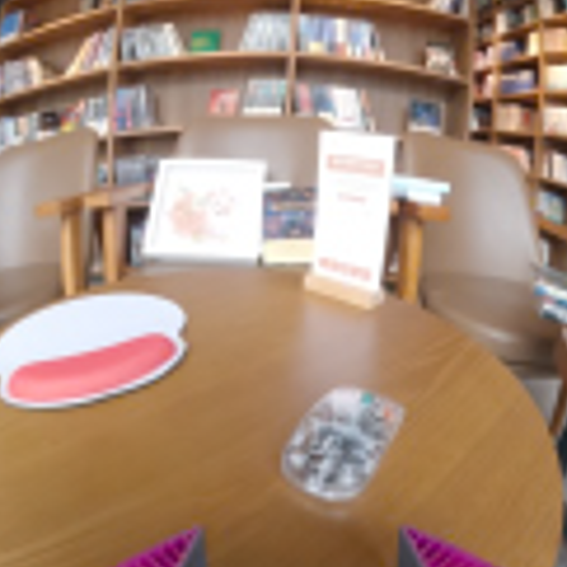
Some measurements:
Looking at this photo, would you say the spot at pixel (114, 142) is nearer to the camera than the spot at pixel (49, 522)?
nope
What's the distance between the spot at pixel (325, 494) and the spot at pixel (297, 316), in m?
0.274
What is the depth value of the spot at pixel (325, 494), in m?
0.219
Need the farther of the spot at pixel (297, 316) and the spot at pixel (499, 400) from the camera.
spot at pixel (297, 316)
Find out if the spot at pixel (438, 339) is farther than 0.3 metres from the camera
yep
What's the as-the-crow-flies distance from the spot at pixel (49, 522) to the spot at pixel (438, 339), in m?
0.417
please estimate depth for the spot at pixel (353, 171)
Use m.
0.500
